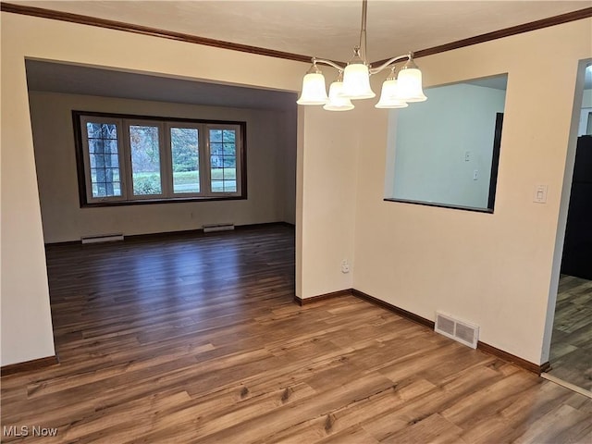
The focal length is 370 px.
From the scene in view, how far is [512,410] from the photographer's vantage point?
2.20 m

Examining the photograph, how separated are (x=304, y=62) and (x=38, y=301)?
2783 mm

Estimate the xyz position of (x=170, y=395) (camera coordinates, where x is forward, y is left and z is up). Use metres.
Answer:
(2.31, 0.77, -1.07)

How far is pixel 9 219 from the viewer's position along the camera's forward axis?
236cm

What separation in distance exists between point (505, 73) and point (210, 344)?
294cm

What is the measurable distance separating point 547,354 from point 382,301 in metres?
1.44

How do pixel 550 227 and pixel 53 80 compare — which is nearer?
pixel 550 227

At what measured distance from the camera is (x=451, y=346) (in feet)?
9.71

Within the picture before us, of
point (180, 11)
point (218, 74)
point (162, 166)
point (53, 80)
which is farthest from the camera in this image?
point (162, 166)

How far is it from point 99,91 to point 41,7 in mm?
3607

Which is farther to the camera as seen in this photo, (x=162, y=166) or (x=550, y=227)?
(x=162, y=166)

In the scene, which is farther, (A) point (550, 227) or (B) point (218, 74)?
(B) point (218, 74)

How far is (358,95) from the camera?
1.66m

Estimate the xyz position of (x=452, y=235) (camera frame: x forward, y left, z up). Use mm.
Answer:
(3020, -1263, -108)

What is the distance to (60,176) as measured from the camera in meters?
6.02

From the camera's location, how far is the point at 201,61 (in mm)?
2848

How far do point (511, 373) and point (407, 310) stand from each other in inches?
40.7

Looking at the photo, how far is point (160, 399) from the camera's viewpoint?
228 centimetres

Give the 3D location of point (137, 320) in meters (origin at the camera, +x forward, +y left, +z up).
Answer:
(3.37, 1.43, -0.89)

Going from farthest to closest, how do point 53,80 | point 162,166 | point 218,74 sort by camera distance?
1. point 162,166
2. point 53,80
3. point 218,74

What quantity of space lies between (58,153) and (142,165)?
128 centimetres

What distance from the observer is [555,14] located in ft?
7.36

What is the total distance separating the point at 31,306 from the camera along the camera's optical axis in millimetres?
2512
